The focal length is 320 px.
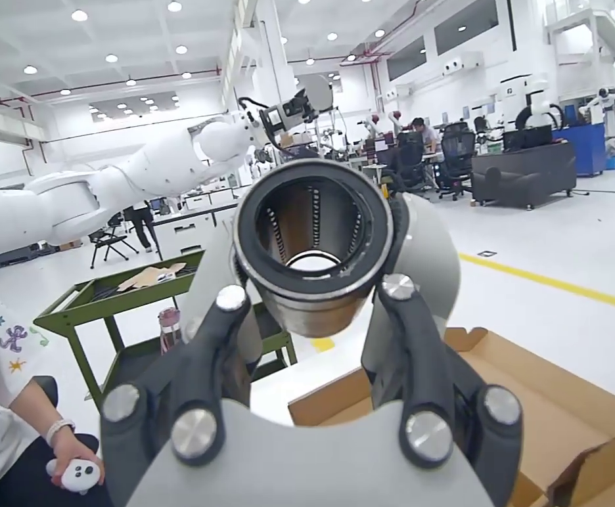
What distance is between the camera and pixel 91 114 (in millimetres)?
6452

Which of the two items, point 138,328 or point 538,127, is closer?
point 138,328

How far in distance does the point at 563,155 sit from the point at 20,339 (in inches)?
167.86

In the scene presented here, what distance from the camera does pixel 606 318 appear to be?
4.562ft

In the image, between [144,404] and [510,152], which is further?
[510,152]

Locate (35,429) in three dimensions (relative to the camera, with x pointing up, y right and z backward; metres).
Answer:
(-0.407, -0.627, -0.751)

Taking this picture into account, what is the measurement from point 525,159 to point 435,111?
12.978 feet

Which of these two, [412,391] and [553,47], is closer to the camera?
[412,391]

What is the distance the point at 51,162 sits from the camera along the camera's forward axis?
20.953 ft

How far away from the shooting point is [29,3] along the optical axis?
11.747 ft

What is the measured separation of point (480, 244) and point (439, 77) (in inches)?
207.46

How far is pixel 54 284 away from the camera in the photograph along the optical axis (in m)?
4.05

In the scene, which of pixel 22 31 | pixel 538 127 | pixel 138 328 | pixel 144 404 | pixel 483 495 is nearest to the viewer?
pixel 483 495

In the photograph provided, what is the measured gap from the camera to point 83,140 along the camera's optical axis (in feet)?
21.13

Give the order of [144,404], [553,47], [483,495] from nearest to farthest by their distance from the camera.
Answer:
[483,495]
[144,404]
[553,47]

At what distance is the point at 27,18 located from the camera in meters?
3.87

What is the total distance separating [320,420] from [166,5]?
6.05 meters

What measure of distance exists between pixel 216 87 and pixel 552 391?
774.7cm

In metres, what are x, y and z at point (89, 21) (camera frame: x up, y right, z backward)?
(3.511, -3.368, -4.346)

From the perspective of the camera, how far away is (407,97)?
6575mm

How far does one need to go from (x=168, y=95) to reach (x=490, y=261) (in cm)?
719.9

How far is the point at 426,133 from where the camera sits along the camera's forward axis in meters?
4.29

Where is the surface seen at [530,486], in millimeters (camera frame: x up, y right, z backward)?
(-263, 248, -343)
